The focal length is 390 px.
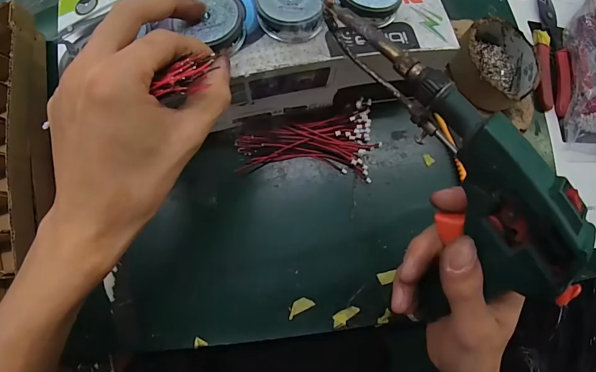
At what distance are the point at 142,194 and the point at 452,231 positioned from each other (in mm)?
173

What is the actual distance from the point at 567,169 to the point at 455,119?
280mm

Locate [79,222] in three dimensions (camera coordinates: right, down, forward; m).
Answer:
(-0.109, 0.015, 0.170)

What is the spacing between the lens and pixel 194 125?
20.1 centimetres

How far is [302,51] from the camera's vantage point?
0.24 m

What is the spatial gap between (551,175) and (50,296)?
260 millimetres

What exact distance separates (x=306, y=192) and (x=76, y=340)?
1.01 metres

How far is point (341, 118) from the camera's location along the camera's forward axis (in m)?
0.33

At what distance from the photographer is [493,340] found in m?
0.20

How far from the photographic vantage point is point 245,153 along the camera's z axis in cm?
33.6

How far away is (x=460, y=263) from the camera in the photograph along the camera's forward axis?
7.12 inches

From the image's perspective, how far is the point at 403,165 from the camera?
13.64 inches

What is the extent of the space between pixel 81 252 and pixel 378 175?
0.25 m

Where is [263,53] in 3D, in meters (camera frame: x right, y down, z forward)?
(-0.020, -0.089, 0.244)

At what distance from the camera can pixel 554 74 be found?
360 millimetres

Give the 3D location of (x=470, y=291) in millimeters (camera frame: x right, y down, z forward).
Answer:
(94, 52, 187)

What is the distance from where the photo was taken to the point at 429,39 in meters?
0.25
